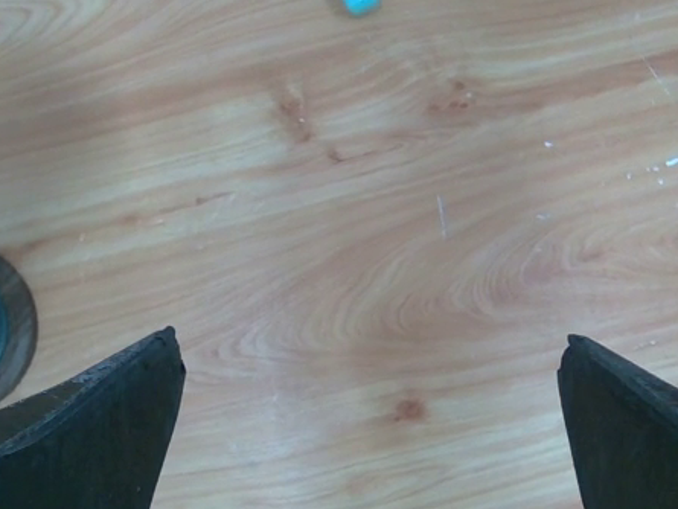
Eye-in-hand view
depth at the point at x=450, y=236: 353 mm
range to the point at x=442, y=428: 345 mm
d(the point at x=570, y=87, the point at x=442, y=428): 199 mm
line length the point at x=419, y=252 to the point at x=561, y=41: 141 mm
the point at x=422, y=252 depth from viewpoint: 353 mm
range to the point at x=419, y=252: 353 mm
